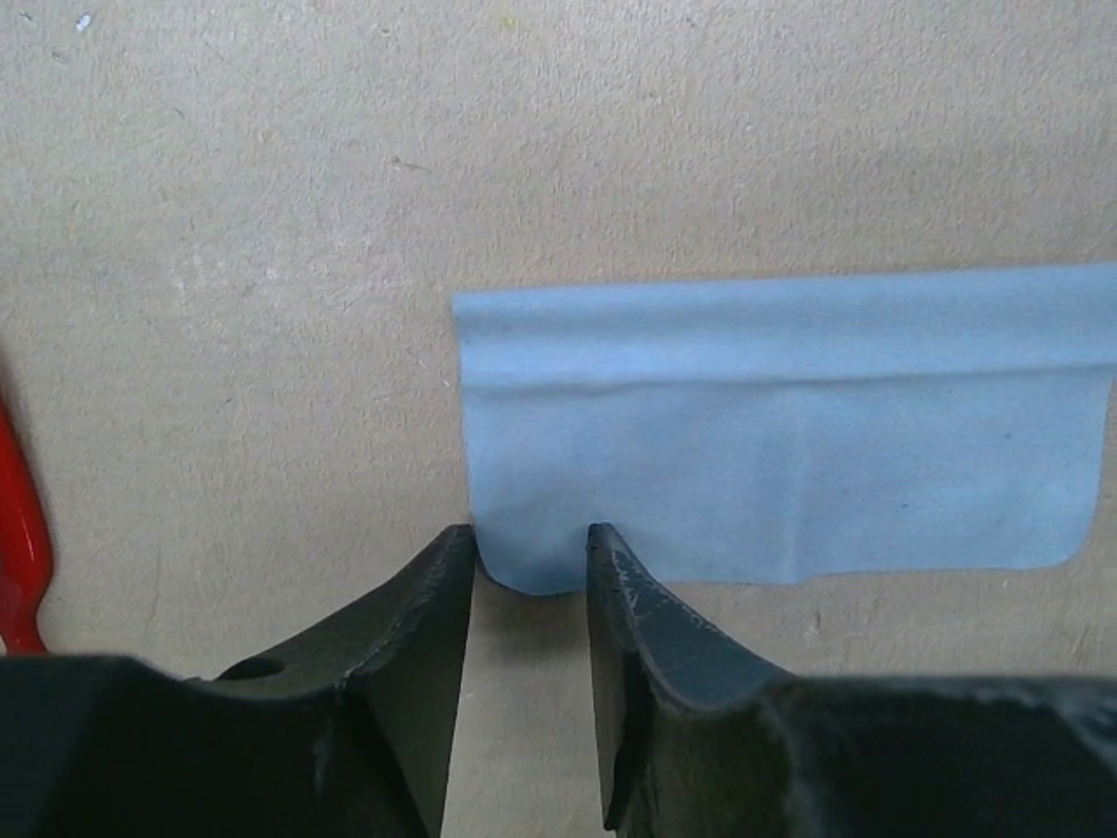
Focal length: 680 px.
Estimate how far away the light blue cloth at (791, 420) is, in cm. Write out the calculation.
Real size ≈ 6.7 cm
Endpoints: (785, 280), (798, 580)
Size in the image = √((798 - 785)² + (580 - 280)²) = 300 px
Distance = focal length × real size / size in the image = 680 × 6.7 / 300 = 15.2 cm
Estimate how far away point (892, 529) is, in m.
0.15
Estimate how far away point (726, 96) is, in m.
0.13
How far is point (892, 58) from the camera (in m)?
0.13
